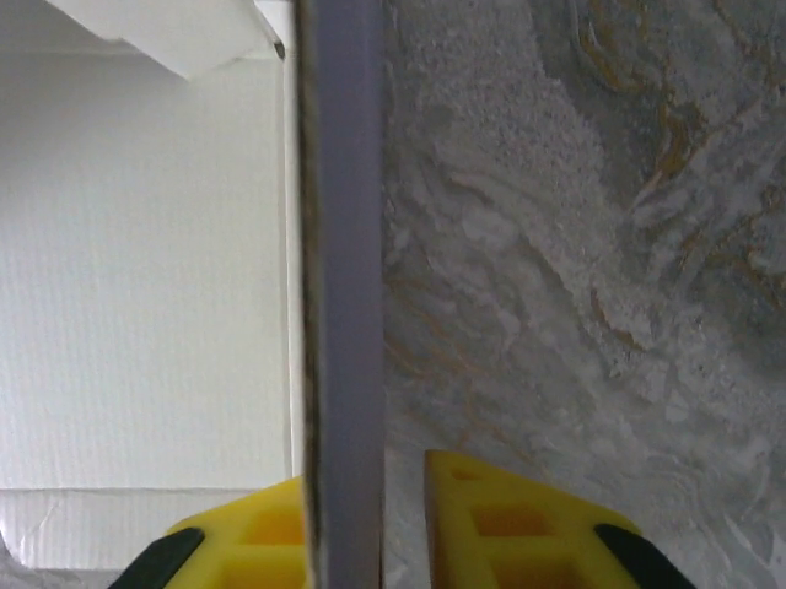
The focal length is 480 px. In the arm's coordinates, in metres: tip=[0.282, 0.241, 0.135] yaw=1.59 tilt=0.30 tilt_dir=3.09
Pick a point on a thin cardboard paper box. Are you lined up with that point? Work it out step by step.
Thin cardboard paper box: at (151, 300)
Spot straight below the gripper: (391, 337)
Error right in the image ≈ -0.103 m
Error up in the image ≈ 0.019 m
Image right, in the arm's axes = (cos(yaw), sin(yaw)) = (cos(1.59), sin(1.59)) = (-0.019, 1.000)
Image up, in the arm's axes = (-sin(yaw), cos(yaw)) = (-1.000, -0.019)
Move = error right × image right + error up × image up = -0.103 × (-0.019, 1.000) + 0.019 × (-1.000, -0.019) = (-0.017, -0.103) m
Target = tip + move = (0.282, 0.241) + (-0.017, -0.103) = (0.265, 0.138) m
Length of the move = √((-0.017)² + (-0.103)²) = 0.104 m
Lined up (within 0.02 m)? 0.104 ≥ 0.02, so no
